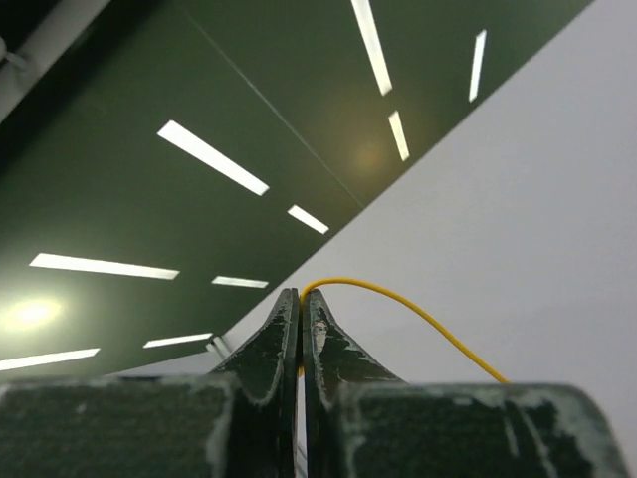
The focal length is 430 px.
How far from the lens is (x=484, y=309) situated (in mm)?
715

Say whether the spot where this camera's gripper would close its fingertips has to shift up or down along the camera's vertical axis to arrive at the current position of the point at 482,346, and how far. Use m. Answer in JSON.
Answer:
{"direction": "down", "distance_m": 0.157}

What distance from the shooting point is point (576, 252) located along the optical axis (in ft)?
2.248

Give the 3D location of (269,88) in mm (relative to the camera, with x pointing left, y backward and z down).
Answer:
(144, -1246, -438)

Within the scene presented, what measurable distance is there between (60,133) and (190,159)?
1.197ft

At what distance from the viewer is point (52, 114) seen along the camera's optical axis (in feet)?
3.773

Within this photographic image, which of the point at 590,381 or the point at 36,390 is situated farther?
the point at 590,381

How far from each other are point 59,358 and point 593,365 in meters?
1.789

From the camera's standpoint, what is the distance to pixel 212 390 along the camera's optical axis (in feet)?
0.109

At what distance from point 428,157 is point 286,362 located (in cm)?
72.9

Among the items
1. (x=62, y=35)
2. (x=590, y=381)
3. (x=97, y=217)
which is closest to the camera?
(x=590, y=381)

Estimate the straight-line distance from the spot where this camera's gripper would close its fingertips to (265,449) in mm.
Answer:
97

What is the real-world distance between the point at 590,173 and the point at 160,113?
107.8 centimetres

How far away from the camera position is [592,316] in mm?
669

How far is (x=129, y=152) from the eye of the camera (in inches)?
50.20

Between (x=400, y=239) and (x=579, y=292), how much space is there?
290mm

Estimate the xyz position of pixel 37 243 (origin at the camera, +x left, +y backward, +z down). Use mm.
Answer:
(901, -1344, 14)

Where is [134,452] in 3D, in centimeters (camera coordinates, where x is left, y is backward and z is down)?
(1.3, -3.0, 1.5)

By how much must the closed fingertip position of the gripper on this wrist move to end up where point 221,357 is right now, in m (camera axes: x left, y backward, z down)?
(0.173, -0.634, 0.197)

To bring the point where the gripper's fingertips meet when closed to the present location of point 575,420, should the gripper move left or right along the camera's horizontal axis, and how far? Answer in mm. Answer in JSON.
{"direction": "right", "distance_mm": 25}

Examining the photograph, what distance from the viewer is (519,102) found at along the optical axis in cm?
73.3

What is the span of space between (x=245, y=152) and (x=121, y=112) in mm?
385

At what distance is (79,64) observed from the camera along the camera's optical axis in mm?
1104

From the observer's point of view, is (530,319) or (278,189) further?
(278,189)

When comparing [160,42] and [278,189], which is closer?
[160,42]

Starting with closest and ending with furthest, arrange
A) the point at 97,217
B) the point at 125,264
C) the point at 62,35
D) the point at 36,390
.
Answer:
the point at 36,390, the point at 62,35, the point at 97,217, the point at 125,264

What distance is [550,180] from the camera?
2.318ft
